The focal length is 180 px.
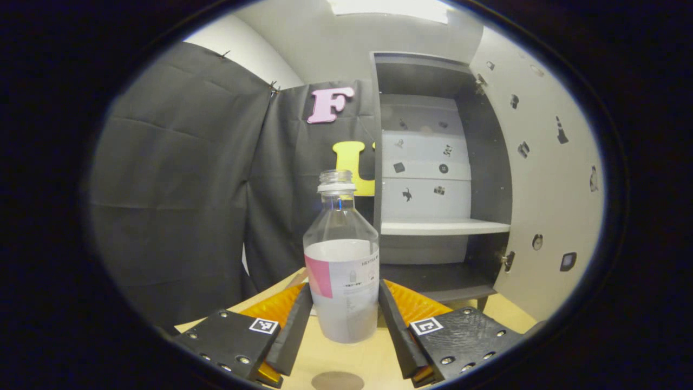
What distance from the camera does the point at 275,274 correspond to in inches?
36.67

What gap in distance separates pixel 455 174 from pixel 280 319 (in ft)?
2.330

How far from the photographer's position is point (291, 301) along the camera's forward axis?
103mm

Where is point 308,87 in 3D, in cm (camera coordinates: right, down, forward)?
(-27.6, -94.6, 105.5)

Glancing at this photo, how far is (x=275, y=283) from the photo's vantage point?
0.937 metres

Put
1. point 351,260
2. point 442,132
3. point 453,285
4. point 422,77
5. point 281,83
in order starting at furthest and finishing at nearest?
point 281,83, point 442,132, point 422,77, point 453,285, point 351,260

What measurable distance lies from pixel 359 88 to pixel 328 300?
4.238ft

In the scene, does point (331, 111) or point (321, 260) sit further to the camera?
point (331, 111)

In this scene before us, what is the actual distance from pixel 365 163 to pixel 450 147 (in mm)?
428

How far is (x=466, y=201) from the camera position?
0.554 m

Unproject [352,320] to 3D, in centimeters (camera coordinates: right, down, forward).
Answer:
(0.6, 11.5, 10.7)

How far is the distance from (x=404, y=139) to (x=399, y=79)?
0.297 meters

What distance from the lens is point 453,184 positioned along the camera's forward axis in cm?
57.2

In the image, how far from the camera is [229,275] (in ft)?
2.391

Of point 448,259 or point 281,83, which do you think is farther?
point 281,83

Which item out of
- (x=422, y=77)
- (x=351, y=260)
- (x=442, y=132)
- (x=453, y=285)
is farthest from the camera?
(x=442, y=132)

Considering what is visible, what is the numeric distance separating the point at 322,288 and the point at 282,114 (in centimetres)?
126.6

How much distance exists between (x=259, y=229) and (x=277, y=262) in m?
0.252

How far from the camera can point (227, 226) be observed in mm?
791

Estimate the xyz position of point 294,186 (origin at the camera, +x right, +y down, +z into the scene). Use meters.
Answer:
(-0.286, -0.064, 0.944)

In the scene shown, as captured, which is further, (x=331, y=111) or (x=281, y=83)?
(x=281, y=83)

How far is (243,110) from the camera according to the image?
0.874m

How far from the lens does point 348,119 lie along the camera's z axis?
943mm
